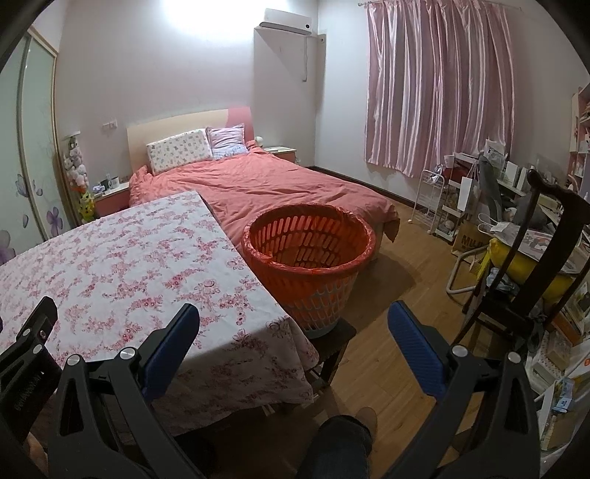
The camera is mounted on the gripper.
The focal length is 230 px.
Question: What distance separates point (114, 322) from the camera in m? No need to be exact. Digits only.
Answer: 0.2

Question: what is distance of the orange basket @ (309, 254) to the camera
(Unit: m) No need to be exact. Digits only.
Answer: 0.6

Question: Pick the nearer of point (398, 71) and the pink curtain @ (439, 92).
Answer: pink curtain @ (439, 92)

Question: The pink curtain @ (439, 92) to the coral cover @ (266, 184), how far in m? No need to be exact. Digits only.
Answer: 1.9

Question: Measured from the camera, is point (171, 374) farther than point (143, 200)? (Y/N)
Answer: N

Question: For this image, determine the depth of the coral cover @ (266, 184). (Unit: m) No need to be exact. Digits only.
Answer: 1.5

